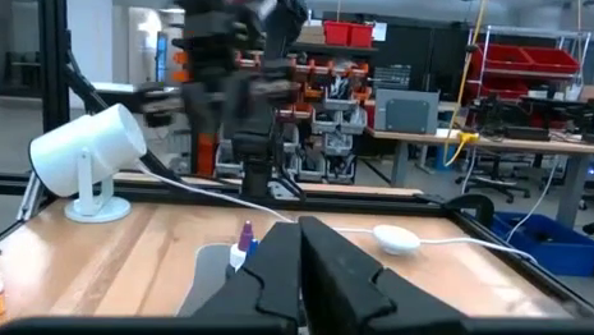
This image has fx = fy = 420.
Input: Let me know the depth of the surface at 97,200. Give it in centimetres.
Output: I'd estimate 67.3 cm.
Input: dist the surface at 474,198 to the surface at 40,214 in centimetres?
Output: Approximately 76.0 cm.
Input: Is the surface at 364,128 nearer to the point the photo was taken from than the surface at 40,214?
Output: No.
